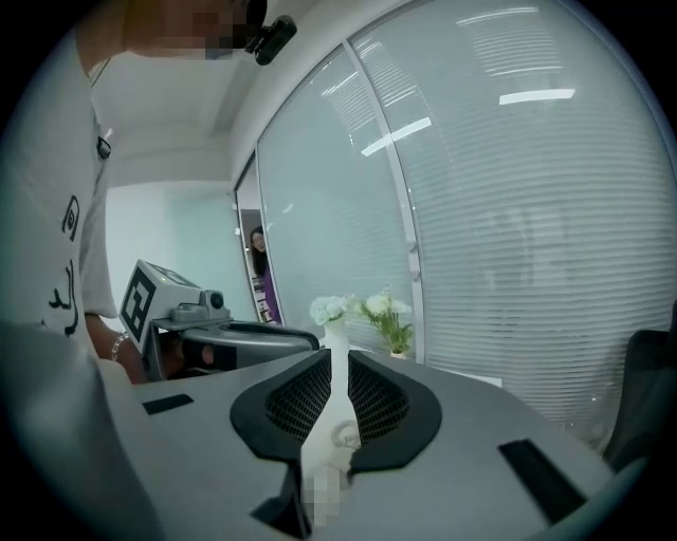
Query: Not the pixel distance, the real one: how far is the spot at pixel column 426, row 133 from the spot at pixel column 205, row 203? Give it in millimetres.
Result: Roughly 2179 millimetres.
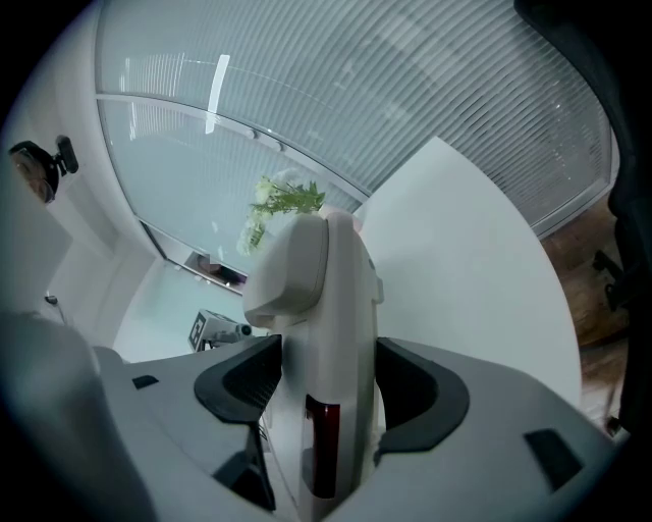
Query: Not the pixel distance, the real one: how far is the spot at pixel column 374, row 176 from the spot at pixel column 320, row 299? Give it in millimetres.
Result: Roughly 515 millimetres.
